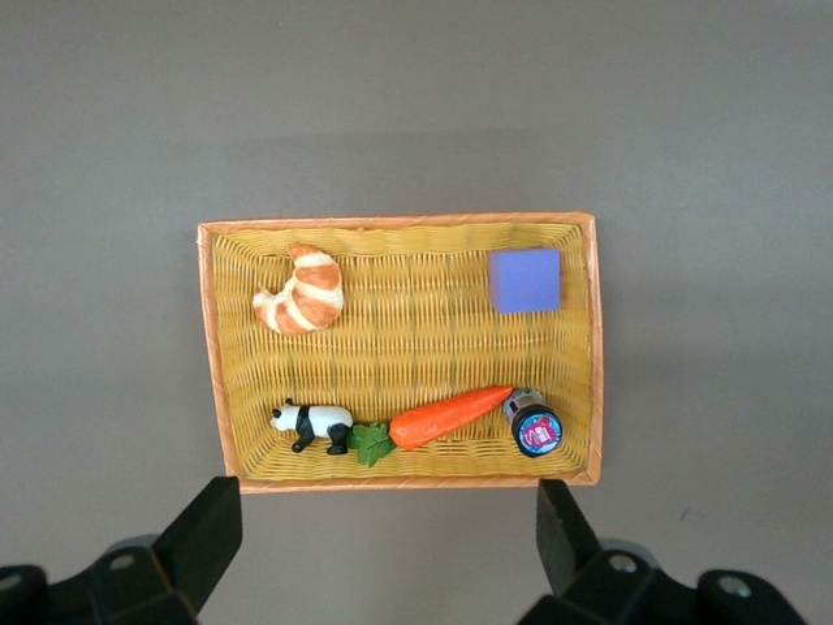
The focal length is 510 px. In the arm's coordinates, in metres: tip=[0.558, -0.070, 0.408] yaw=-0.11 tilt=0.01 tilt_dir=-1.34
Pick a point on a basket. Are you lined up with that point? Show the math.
Basket: at (418, 337)
Where the gripper would land: (410, 338)
Error right in the picture ≈ 0.009 m
Error up in the picture ≈ 0.001 m
Picture right, in the arm's axes = (cos(yaw), sin(yaw)) = (cos(-0.11), sin(-0.11)) = (0.994, -0.110)
Picture up, in the arm's axes = (-sin(yaw), cos(yaw)) = (0.110, 0.994)
Move = error right × picture right + error up × picture up = 0.009 × (0.994, -0.110) + 0.001 × (0.110, 0.994) = (0.009, 0.000) m
Target = tip + move = (0.558, -0.070) + (0.009, 0.000) = (0.567, -0.070) m
Distance to move = √(0.009² + 0.000²) = 0.009 m
Lined up (within 0.02 m)? 0.009 < 0.02, so yes
